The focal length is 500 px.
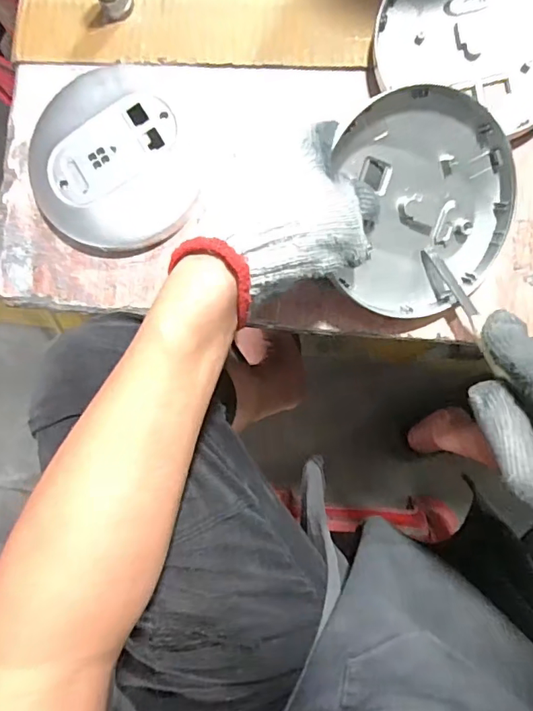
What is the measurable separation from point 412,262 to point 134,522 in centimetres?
23.7

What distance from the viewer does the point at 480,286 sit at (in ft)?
1.140

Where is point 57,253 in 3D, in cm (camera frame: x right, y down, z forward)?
(-15.9, -7.8, 38.5)

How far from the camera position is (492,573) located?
690 mm

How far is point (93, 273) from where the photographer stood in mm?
382

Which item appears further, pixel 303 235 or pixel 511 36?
pixel 511 36

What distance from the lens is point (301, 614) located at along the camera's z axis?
0.385 m

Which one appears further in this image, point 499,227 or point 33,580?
point 499,227

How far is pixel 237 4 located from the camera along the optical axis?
0.379 m

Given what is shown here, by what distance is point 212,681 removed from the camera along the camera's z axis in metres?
0.336

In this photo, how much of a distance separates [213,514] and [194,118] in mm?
274

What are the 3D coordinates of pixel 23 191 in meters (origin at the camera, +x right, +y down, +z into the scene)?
(-0.189, -0.127, 0.392)

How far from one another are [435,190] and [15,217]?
313 mm

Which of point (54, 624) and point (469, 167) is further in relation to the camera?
point (469, 167)

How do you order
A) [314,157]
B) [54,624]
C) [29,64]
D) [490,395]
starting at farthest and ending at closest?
1. [29,64]
2. [490,395]
3. [314,157]
4. [54,624]

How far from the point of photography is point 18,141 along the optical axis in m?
0.392

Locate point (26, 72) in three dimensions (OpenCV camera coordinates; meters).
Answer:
(-0.186, -0.220, 0.392)

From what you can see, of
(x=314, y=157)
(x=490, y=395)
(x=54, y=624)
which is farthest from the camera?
(x=490, y=395)

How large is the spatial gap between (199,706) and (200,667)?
0.114 ft

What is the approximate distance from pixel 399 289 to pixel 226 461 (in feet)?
0.546

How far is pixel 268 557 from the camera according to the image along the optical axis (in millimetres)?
358

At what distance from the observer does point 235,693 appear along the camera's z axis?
342mm

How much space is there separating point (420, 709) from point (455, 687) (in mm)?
30
